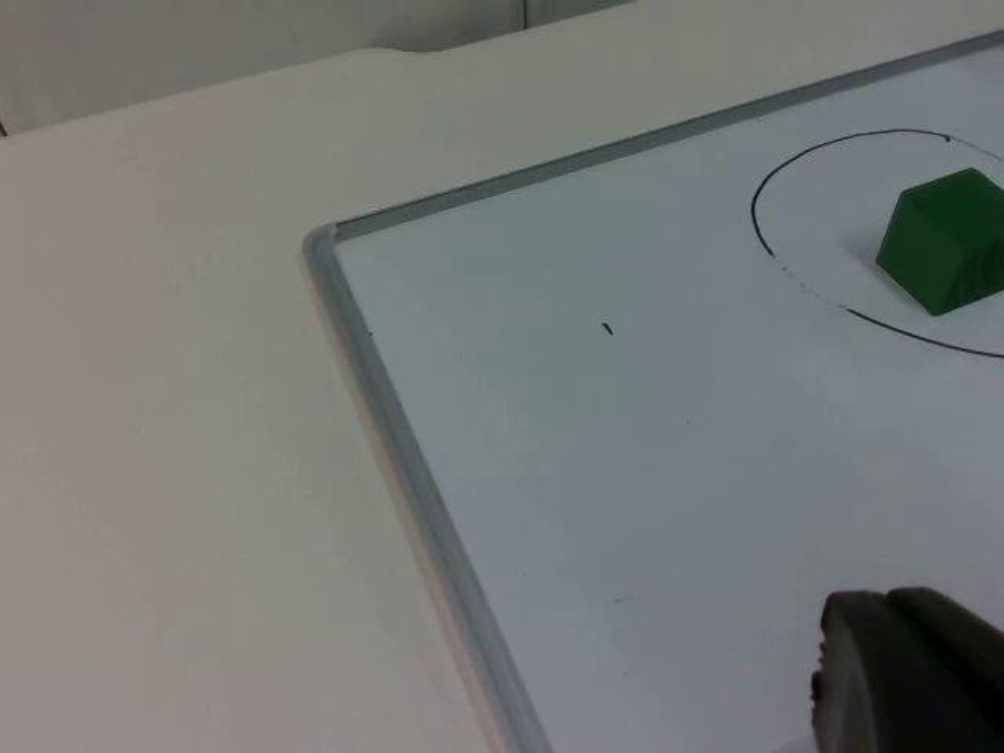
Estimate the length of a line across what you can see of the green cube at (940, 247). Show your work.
Actual size ≈ 7.0 cm
Edges: (940, 179), (940, 314)
Size in the image = 314 − 179 = 135 px
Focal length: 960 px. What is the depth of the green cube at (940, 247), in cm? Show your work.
Distance = focal length × actual size ÷ size in the image = 960 × 7.0 ÷ 135 = 49.8 cm
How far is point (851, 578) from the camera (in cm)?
41.8
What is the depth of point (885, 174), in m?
0.598
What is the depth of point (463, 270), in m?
0.559
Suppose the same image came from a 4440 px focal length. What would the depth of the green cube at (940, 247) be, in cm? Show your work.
Distance = focal length × actual size ÷ size in the image = 4440 × 7.0 ÷ 135 = 230.2 cm
